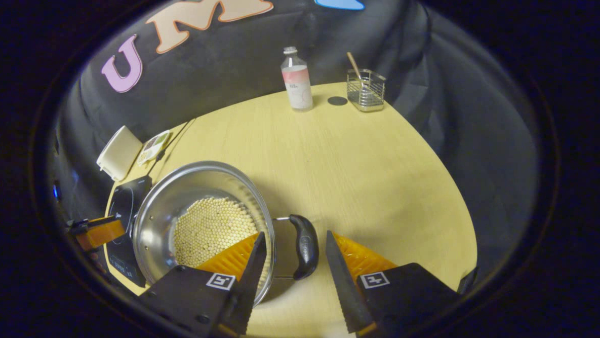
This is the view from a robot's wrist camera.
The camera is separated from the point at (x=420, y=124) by 600 mm.
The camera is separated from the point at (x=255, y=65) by 389 mm.
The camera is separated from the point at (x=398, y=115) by 335 mm.
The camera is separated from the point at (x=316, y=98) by 437 mm.
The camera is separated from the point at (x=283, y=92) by 498 mm.
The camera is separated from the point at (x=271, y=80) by 454 mm.
